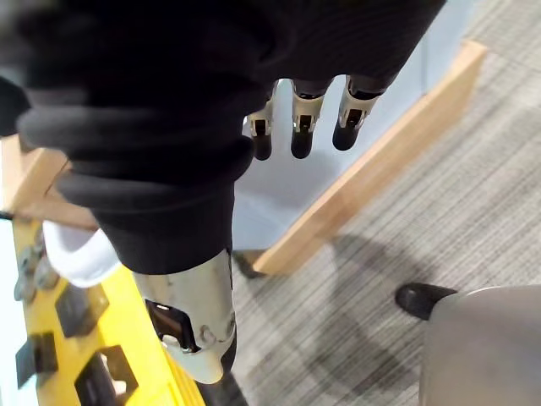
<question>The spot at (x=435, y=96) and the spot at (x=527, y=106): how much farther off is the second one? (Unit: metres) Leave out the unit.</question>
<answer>0.129</answer>
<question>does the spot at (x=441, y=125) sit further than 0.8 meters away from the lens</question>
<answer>no</answer>
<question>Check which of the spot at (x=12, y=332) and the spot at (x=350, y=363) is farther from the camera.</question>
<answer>spot at (x=12, y=332)</answer>
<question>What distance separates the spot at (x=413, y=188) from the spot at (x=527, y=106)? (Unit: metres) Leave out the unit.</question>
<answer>0.273</answer>
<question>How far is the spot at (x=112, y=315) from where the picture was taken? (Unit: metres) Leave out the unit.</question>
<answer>0.595</answer>
